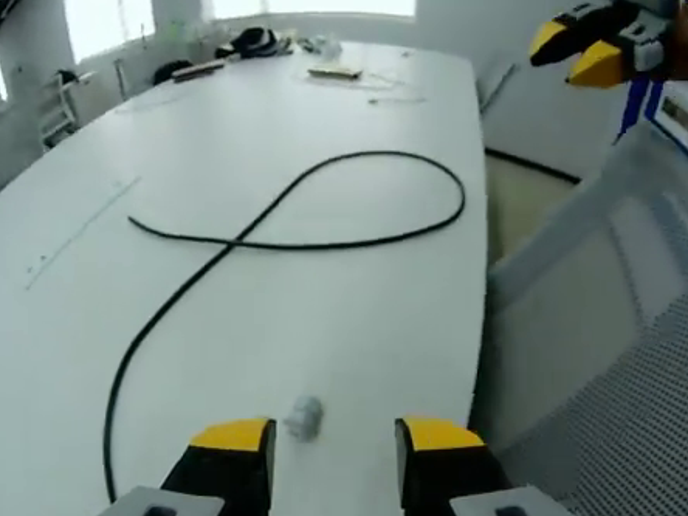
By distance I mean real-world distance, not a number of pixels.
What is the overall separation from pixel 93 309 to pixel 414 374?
0.356m

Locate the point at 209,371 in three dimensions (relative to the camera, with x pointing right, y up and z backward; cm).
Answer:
(-11.8, -9.9, -26.0)

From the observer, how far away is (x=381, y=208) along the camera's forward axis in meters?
0.427

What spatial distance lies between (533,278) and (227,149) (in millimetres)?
531

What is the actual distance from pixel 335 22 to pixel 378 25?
1.013 feet

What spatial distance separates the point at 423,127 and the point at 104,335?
26.15 inches

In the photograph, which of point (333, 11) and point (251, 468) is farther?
point (333, 11)

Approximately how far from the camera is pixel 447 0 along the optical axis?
153.1 centimetres

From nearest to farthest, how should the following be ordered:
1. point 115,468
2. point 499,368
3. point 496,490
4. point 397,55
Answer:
point 496,490
point 115,468
point 499,368
point 397,55

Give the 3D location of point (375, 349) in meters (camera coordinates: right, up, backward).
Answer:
(0.029, -0.081, -0.283)

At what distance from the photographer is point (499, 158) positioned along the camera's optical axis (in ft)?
7.067

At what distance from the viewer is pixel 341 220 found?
0.408 m

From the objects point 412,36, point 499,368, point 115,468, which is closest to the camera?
point 115,468

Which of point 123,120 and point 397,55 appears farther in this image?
point 397,55

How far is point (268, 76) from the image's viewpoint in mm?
959

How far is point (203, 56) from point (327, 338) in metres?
1.732

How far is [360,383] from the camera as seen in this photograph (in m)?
0.259

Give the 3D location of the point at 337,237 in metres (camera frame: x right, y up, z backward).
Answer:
(-0.008, 0.024, -0.384)

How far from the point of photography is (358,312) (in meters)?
0.310

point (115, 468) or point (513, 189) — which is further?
point (513, 189)

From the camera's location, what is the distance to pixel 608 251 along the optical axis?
20.8 centimetres

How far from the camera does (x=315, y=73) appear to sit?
3.053 ft

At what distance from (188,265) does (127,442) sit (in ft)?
0.683
